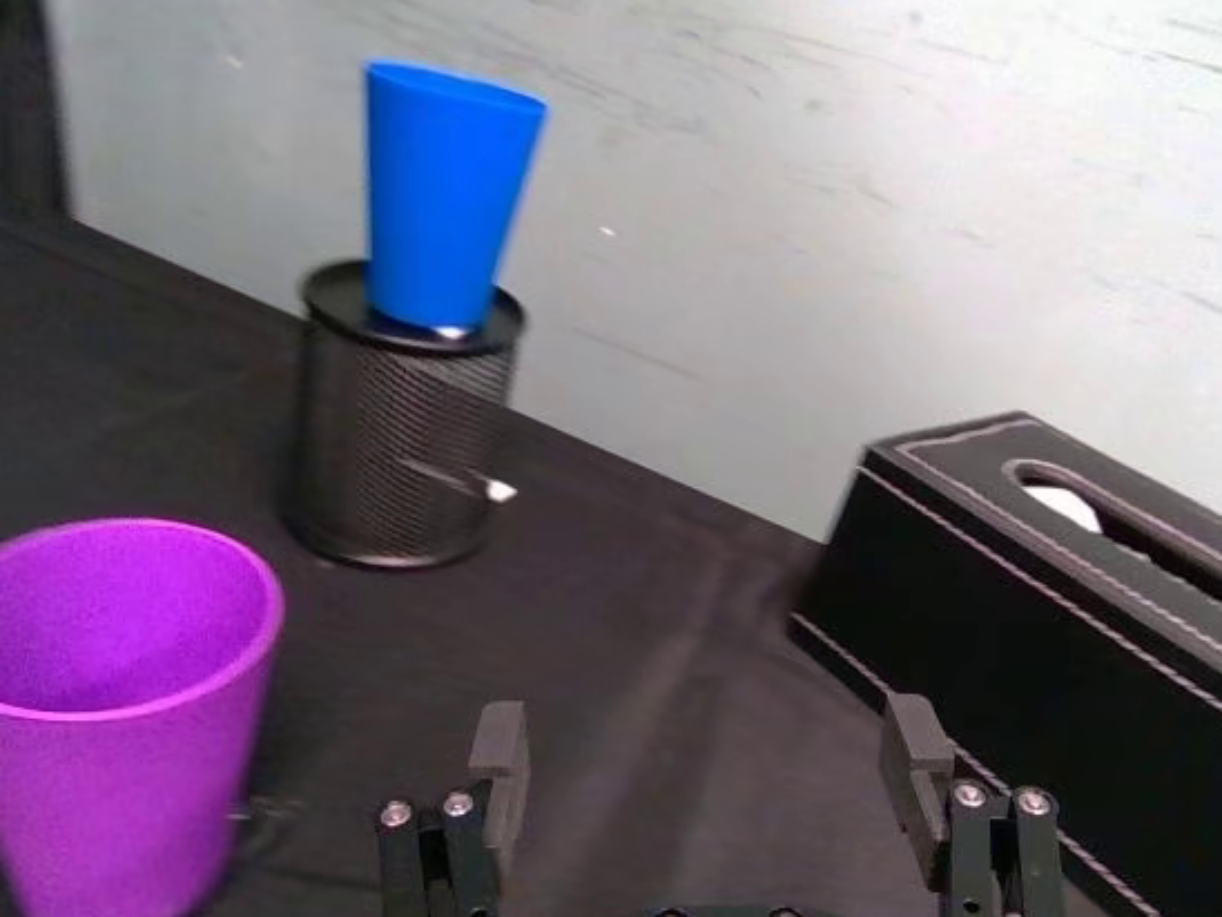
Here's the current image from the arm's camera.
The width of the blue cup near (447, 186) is 50 mm.
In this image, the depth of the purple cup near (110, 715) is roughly 155 mm.
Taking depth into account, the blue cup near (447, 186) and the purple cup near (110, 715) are 189 mm apart.
